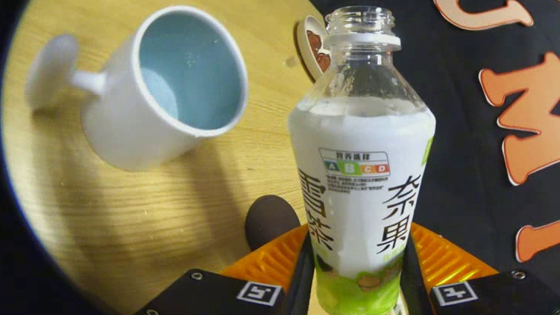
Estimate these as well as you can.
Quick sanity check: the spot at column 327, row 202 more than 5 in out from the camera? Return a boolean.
False

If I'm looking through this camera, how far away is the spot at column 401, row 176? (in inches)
3.1

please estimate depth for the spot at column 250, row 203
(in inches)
8.7

